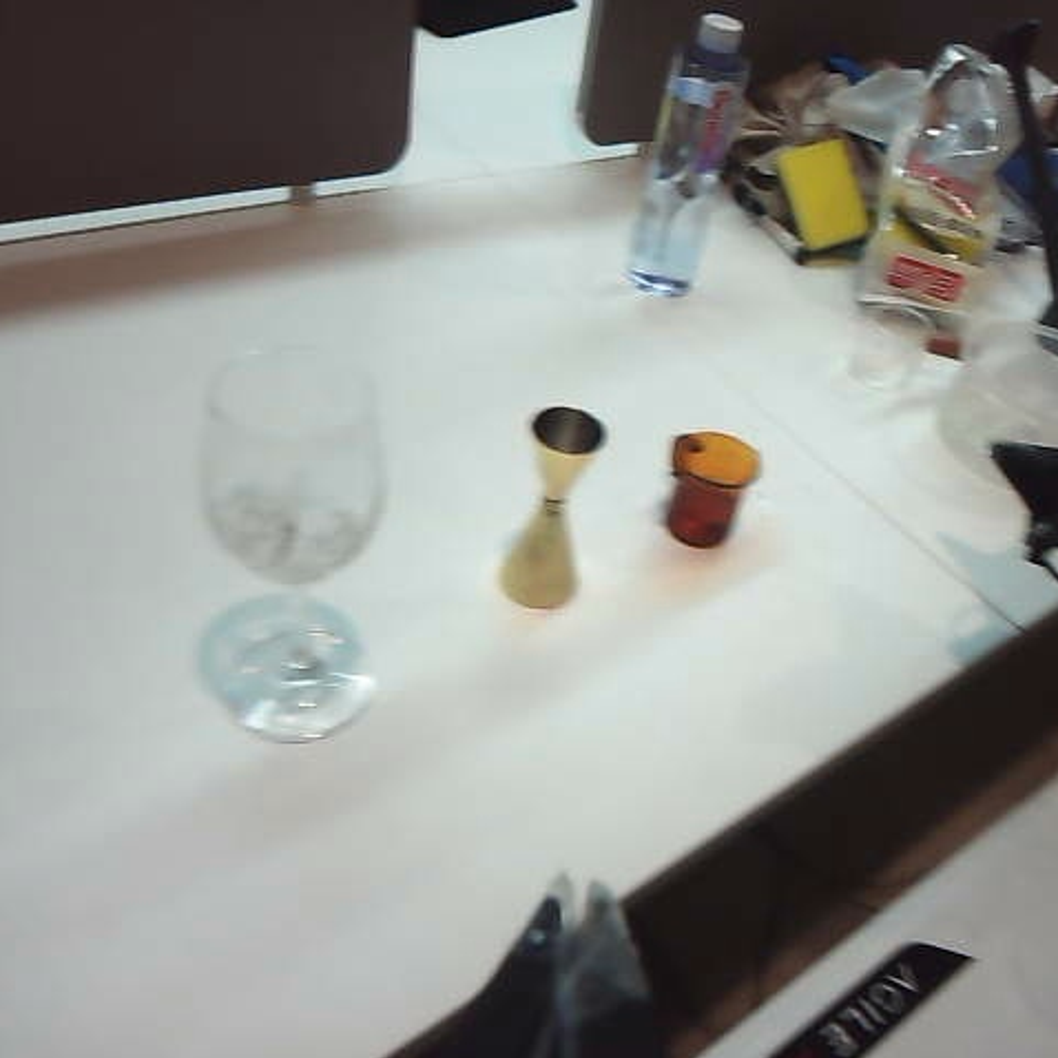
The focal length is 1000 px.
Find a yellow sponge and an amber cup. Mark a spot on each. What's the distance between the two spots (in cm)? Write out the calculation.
Yellow sponge: pixel (817, 178), depth ≈ 103.1 cm
Amber cup: pixel (713, 465), depth ≈ 67.6 cm
Gap across the image ≈ 34.1 cm
Depth gap = 103.1 − 67.6 = 35.5 cm
Distance = √(gap across the image² + depth gap²) = √(34.1² + 35.5²) = 49.2 cm
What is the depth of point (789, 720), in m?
0.610
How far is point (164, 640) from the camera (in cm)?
56.0
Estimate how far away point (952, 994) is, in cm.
51.2
